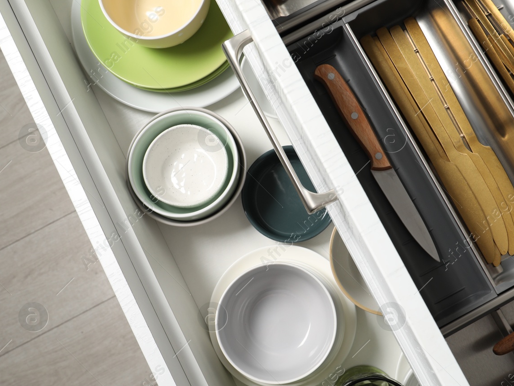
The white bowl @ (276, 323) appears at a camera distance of 61 centimetres.
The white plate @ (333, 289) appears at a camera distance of 60 centimetres.
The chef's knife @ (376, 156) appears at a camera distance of 52 centimetres.
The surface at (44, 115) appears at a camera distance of 48 centimetres.
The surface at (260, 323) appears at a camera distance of 60 centimetres.
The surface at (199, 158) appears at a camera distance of 61 centimetres.
